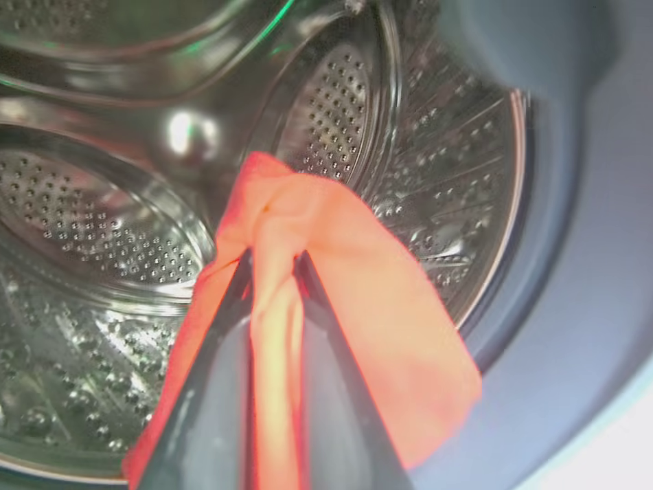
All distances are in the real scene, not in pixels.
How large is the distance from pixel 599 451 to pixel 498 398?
5.5cm

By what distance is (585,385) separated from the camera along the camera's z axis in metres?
0.18

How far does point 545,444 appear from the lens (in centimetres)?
19.1

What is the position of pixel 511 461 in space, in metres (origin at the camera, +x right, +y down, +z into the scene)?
(0.102, 0.120, 0.200)

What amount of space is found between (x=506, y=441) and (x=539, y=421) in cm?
2.2

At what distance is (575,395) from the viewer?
0.605 feet

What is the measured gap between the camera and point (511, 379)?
21.3cm

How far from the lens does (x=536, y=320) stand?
0.666 ft

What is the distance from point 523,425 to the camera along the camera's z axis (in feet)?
0.66

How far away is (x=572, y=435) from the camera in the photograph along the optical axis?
183 mm

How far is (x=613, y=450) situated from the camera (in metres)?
0.20

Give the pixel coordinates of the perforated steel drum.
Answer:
(85, 224)

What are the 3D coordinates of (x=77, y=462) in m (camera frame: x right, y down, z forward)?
(-0.151, 0.133, 0.187)
